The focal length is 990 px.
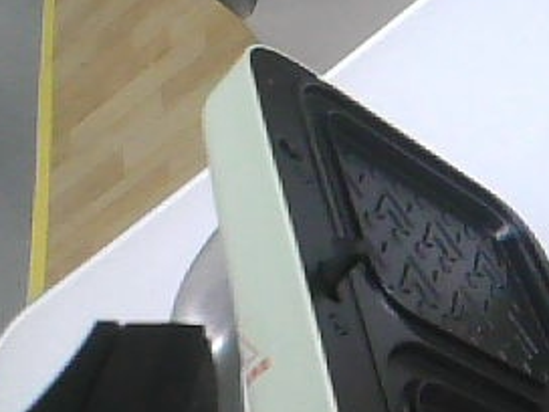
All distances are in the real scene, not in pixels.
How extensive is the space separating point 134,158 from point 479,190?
7.233 feet

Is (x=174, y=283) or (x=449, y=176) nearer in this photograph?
(x=449, y=176)

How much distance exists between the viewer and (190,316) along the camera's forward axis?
0.991 feet

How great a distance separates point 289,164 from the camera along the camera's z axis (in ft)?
0.941

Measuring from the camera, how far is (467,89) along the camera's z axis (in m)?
0.615

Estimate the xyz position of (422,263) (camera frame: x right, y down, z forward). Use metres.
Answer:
(0.047, 0.018, 0.314)

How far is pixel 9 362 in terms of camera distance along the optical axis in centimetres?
79.6

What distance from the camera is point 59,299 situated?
79.8 cm

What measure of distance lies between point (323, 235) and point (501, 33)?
391mm

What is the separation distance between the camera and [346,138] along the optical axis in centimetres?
34.1

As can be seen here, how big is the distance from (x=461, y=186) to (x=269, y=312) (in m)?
0.158

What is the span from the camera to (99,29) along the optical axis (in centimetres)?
310.9

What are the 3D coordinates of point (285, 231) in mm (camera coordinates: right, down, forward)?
(3, 7, 260)

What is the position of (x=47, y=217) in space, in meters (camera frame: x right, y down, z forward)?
(-0.590, 0.027, 2.676)

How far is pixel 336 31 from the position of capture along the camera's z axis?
1.322 m

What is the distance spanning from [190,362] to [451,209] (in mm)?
279

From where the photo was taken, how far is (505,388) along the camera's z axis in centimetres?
29.6

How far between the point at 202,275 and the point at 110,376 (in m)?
0.205

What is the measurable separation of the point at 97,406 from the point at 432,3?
0.621 meters
